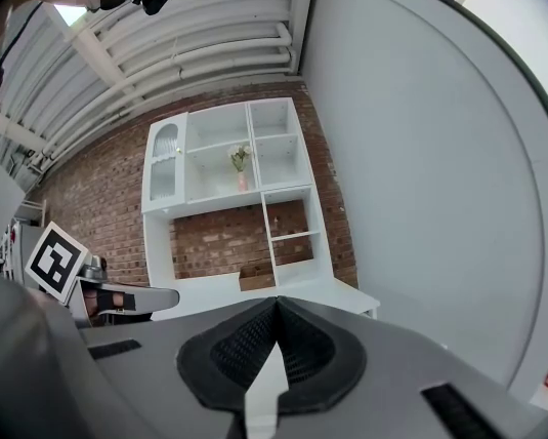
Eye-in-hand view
Is the spot at 381,304 nearer the camera than the spot at 352,262, or is it the reverse? Answer in JSON. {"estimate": "spot at 381,304"}
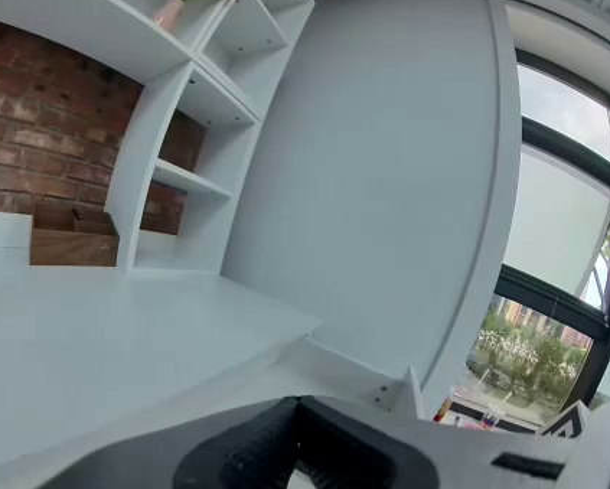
Is the spot at 103,267 nearer the camera than the spot at 309,110, or is it the reverse? Answer in JSON. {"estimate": "spot at 103,267"}
